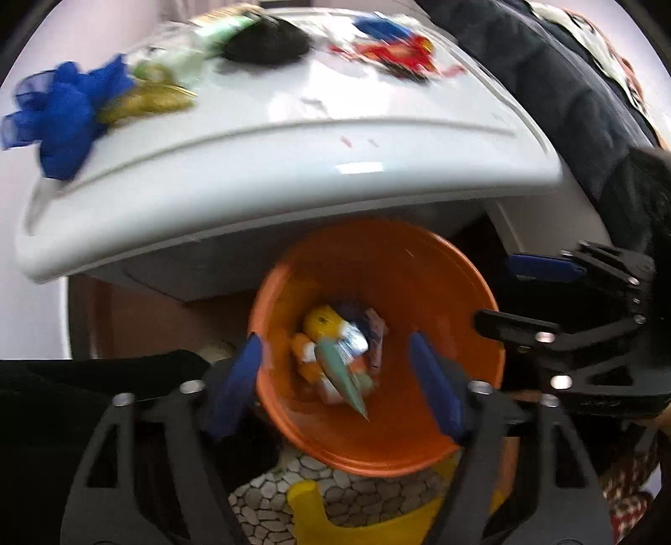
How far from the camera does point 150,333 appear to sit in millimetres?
431

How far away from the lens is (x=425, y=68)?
0.224 m

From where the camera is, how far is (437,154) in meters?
0.175

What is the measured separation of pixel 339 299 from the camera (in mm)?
400

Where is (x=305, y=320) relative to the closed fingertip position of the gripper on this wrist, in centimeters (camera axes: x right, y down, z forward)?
(-4.7, 3.6, 24.6)

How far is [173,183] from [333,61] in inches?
8.39

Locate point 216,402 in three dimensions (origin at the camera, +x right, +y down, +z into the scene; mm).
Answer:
(-40, 42, 70)

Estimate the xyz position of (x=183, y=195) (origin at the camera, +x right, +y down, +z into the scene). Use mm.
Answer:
(-92, -46, 129)

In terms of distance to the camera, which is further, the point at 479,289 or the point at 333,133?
the point at 479,289

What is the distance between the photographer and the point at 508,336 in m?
0.102

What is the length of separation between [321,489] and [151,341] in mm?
449

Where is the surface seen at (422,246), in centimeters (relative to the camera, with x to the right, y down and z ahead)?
(8.6, -2.7, 25.2)

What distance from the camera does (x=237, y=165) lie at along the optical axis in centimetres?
14.4

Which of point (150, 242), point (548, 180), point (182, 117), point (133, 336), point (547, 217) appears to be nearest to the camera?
point (150, 242)

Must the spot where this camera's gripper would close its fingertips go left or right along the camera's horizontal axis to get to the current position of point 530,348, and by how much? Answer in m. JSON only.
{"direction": "right", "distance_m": 0.088}

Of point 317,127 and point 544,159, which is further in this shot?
point 544,159

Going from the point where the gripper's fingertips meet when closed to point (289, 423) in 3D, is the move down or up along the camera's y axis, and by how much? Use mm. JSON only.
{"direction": "down", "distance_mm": 82}

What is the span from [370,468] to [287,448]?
27.6 centimetres

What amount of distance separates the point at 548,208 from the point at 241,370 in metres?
0.507

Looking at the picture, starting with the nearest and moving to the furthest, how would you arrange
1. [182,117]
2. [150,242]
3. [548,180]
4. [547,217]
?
[150,242] → [182,117] → [548,180] → [547,217]

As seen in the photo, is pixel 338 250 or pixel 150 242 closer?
pixel 150 242

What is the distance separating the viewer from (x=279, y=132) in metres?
0.159

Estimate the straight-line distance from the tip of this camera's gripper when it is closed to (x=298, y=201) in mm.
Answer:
81

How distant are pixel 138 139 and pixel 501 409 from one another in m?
0.275

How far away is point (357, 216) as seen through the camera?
22.0 cm

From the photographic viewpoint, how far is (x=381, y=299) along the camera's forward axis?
0.392 m

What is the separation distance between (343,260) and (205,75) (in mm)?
262
